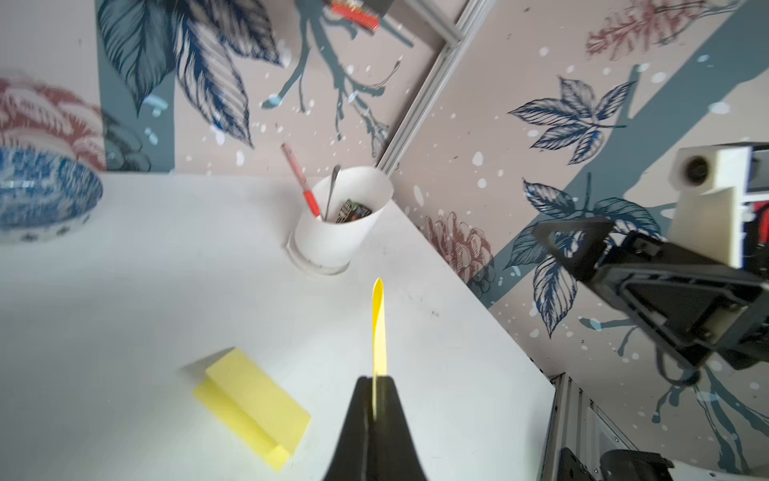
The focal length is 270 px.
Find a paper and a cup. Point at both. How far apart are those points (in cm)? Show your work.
Paper: at (246, 401), depth ~ 28.1 cm
Cup: at (324, 244), depth ~ 42.0 cm
Gap across the image ~ 15.8 cm
Depth gap = 42.0 - 28.1 = 13.9 cm
Total distance = sqrt(gap across the image**2 + depth gap**2) = sqrt(15.8**2 + 13.9**2) = 21.0 cm
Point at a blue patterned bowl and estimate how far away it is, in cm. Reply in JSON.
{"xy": [65, 191], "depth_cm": 32.7}
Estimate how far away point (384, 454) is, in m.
0.062
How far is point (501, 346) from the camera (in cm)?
61.2
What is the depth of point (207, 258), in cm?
39.0
